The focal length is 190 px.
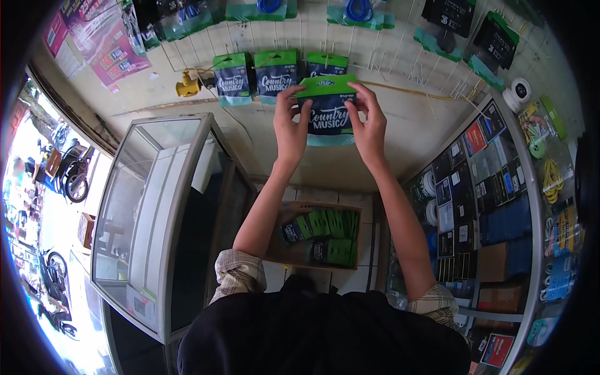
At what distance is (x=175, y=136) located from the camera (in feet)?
2.78

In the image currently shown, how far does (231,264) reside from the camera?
284mm

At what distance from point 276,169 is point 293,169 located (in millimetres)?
29

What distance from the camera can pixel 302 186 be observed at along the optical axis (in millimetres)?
1364

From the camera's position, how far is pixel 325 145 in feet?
1.26

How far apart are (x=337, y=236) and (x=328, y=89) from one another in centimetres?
57.7

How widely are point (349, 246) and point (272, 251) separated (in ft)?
1.18

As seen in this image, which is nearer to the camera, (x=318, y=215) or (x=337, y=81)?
(x=337, y=81)

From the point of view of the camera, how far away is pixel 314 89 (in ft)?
0.94

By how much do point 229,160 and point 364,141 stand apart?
2.161 ft

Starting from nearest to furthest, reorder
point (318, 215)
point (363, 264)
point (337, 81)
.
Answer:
point (337, 81), point (318, 215), point (363, 264)

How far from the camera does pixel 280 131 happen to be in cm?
29.9

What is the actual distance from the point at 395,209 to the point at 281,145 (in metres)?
0.23

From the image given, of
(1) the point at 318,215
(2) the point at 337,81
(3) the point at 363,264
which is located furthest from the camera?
(3) the point at 363,264

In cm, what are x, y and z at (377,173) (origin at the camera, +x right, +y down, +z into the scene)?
(13.4, -1.2, 30.4)

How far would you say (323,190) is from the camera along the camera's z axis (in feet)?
4.54

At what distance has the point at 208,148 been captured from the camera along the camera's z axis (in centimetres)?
67.7

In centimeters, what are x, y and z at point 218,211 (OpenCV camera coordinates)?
(-32.0, 12.6, 72.3)

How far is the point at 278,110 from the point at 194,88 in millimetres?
425

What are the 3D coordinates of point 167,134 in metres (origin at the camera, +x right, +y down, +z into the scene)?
(-0.723, -0.255, 0.865)

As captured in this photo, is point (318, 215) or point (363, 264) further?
point (363, 264)

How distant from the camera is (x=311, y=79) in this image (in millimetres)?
276
